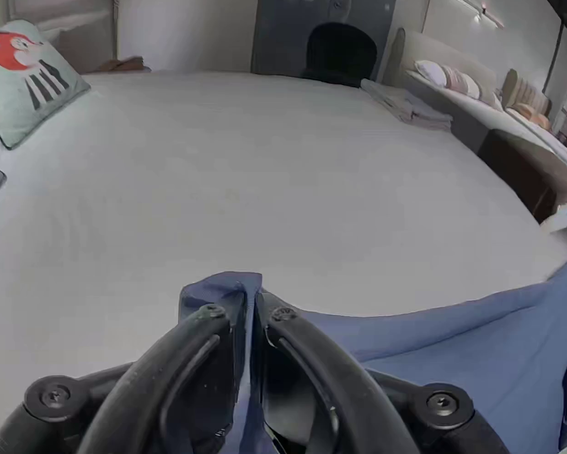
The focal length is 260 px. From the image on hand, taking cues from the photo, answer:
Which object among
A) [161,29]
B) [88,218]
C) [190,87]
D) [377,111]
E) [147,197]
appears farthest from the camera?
[161,29]

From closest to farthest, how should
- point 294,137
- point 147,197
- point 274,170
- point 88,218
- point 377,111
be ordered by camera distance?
point 88,218 → point 147,197 → point 274,170 → point 294,137 → point 377,111

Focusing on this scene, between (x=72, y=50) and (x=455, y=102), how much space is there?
297.2 cm

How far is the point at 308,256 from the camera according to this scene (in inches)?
14.13

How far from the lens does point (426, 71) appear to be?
2.100 metres

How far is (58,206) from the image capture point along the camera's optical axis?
1.036 feet

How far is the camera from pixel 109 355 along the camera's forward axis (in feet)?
0.701

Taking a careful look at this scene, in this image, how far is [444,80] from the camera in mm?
2027

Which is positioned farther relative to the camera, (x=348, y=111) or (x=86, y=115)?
(x=348, y=111)

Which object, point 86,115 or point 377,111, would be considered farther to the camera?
point 377,111

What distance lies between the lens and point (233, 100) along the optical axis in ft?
2.285

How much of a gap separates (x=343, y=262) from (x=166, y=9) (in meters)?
2.550

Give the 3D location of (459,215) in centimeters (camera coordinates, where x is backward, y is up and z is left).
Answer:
(-50.2, 1.2, -39.4)

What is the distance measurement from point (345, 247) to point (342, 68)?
1.585 meters

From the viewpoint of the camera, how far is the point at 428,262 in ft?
1.279

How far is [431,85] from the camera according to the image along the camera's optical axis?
1.967m

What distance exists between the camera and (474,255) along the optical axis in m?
0.421

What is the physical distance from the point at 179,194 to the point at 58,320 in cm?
26.1

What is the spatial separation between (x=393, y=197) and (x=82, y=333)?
0.548 meters

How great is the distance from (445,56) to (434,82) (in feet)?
2.019

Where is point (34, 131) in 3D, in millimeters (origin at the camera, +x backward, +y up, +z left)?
(-430, 224, 646)

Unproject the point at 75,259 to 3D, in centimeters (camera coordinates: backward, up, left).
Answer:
(-27.1, -5.4, 27.2)

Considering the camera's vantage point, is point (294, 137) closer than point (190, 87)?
Yes
